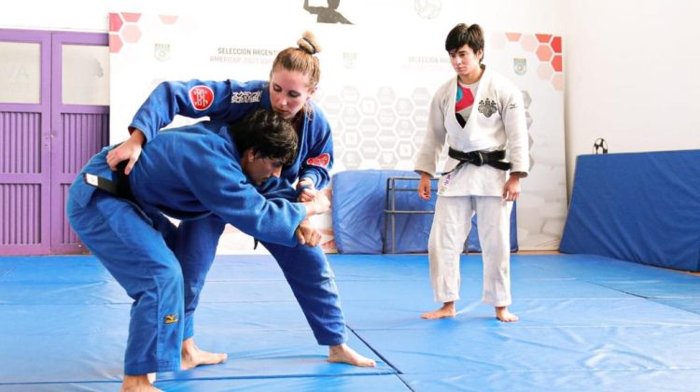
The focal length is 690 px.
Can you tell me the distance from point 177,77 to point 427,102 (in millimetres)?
2744

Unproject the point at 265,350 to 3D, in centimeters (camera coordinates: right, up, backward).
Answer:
(-36, -66, -292)

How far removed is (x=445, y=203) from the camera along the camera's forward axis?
385 centimetres

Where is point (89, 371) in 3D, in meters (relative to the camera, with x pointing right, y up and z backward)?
(-0.97, -0.65, -2.55)

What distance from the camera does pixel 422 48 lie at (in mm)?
7727

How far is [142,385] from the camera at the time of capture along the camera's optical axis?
2180 millimetres

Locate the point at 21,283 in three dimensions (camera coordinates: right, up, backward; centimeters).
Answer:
(-232, -62, -486)

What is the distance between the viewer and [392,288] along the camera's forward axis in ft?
15.8

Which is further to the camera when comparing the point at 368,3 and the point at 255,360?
the point at 368,3

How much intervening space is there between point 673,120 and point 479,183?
3.60 metres

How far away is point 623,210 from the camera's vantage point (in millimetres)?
6777

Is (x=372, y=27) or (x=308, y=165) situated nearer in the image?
(x=308, y=165)

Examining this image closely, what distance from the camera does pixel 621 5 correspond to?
723 cm

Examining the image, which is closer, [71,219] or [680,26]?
[71,219]

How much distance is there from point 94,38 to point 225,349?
517 centimetres

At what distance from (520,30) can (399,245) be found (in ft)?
9.58

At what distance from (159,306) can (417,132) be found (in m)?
5.86

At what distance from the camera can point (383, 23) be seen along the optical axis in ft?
25.1

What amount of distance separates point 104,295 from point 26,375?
1864mm

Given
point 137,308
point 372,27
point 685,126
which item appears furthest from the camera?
point 372,27

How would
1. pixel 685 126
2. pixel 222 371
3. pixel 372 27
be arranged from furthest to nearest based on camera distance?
pixel 372 27
pixel 685 126
pixel 222 371

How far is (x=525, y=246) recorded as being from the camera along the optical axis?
7.96 metres

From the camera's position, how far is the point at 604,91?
753 centimetres
